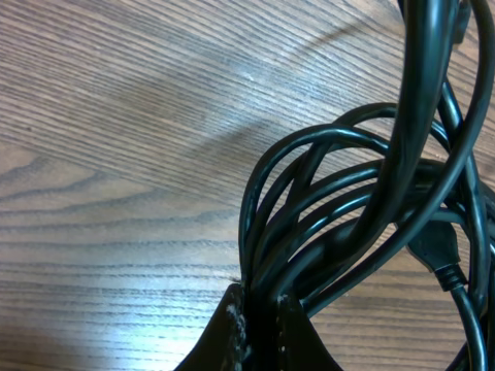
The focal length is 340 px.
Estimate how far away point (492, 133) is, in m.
0.244
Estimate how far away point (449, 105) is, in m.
0.094
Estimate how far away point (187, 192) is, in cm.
20.3
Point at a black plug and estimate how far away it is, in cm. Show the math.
Position in the image: (433, 245)
Endpoints: (428, 269), (457, 243)
Size in the image = √((457 − 428)² + (269 − 243)²) = 39 px
Real size ≈ 1.3 cm
Distance from the camera = focal length × real size / size in the image = 340 × 1.3 / 39 = 11.3 cm
